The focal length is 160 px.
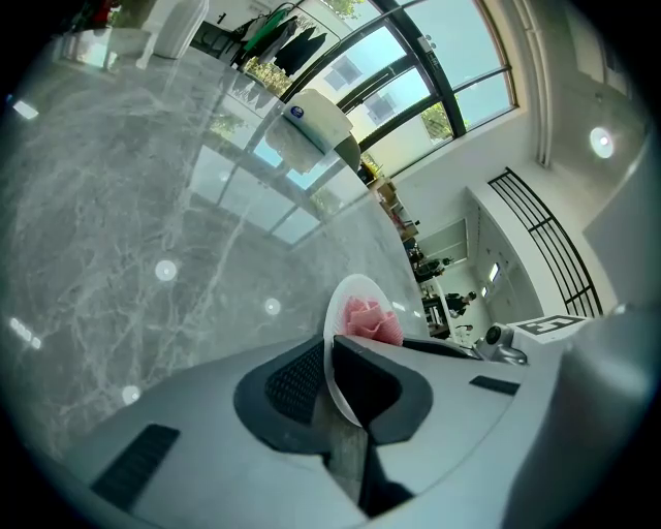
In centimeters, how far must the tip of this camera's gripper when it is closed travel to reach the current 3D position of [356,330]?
2.5

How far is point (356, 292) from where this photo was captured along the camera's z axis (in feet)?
0.51

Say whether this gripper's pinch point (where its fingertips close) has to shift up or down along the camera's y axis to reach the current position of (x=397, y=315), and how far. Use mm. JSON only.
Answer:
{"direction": "down", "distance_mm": 44}

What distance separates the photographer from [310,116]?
243 mm

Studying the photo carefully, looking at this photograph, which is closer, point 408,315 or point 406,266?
point 408,315

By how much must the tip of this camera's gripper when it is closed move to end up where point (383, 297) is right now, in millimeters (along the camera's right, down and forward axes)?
(60, -7, 73)

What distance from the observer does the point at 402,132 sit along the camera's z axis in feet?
7.60

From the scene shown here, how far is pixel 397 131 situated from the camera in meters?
2.31

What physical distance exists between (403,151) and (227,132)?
3628mm

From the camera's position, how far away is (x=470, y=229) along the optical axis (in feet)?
11.89

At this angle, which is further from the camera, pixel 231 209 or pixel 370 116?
pixel 370 116

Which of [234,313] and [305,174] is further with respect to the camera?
[305,174]

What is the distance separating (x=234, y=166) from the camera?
11.3cm

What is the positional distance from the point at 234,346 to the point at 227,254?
53 mm

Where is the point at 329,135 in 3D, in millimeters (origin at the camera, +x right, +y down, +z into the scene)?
(4, -259, 277)

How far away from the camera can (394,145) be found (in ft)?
8.33

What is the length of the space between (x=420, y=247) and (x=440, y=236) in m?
0.67

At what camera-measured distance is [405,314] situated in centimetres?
28.1

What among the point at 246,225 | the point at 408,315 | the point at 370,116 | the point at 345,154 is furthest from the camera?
the point at 370,116

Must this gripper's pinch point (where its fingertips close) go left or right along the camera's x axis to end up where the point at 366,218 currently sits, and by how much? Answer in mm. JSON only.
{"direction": "right", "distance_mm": 76}

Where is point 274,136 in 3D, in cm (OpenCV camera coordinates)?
(-7.8, -17.6, 18.4)

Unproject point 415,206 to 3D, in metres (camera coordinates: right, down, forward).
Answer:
(2.057, -1.248, 3.277)

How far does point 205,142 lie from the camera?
3.74 inches

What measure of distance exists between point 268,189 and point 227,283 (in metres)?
0.10

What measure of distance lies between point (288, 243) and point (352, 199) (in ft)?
0.77

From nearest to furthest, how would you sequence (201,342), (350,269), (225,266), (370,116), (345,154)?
(201,342), (225,266), (350,269), (345,154), (370,116)

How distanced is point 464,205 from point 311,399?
15.789 feet
